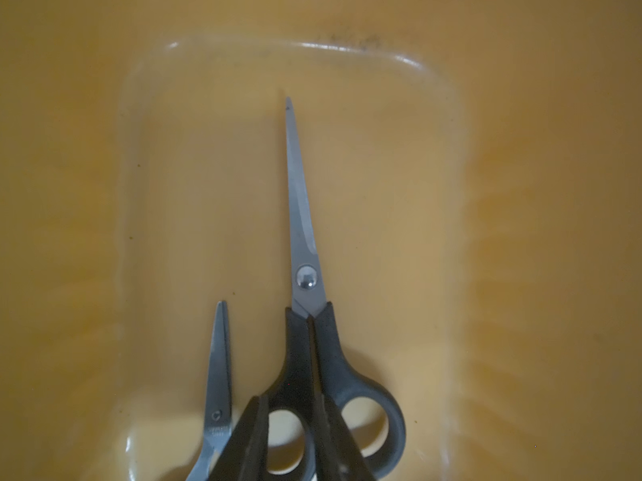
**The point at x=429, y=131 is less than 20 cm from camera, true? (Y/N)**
Y

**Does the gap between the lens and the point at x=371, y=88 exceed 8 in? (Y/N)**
N

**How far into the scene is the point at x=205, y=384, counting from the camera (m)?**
0.092 m

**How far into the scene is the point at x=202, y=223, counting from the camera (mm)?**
93 mm

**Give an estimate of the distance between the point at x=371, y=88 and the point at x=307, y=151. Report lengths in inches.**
1.3 in

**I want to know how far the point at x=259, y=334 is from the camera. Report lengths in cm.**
9.6 cm

